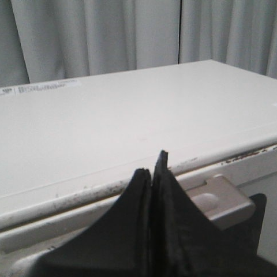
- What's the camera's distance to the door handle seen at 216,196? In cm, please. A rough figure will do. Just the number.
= 16
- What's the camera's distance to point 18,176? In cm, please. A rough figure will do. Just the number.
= 16
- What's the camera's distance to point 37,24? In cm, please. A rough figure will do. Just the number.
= 47
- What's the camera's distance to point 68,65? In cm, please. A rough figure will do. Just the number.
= 53
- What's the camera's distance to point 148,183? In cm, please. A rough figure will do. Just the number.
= 11
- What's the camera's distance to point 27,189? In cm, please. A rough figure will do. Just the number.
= 15
